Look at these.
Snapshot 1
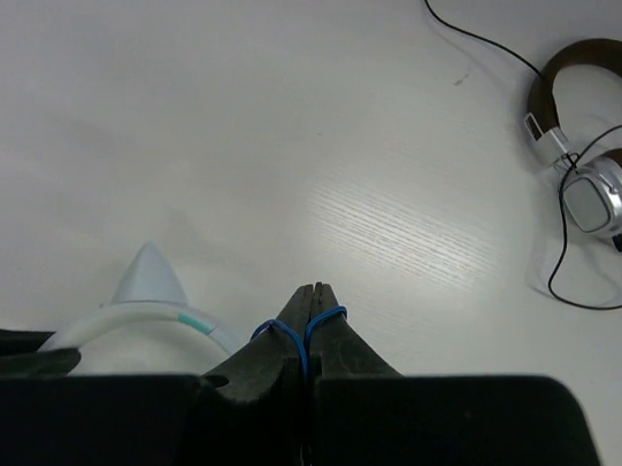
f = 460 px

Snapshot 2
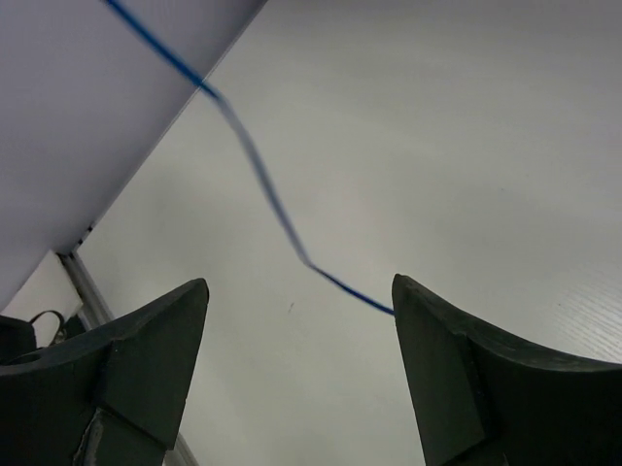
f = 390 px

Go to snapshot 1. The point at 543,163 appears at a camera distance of 429mm.
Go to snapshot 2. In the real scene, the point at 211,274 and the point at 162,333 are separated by 389mm, point to point.
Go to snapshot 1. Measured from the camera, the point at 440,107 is 430mm away.
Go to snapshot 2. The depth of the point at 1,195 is 620mm.
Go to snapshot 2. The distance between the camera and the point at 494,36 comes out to 421mm.
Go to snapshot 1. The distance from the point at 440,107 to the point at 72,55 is 337mm.
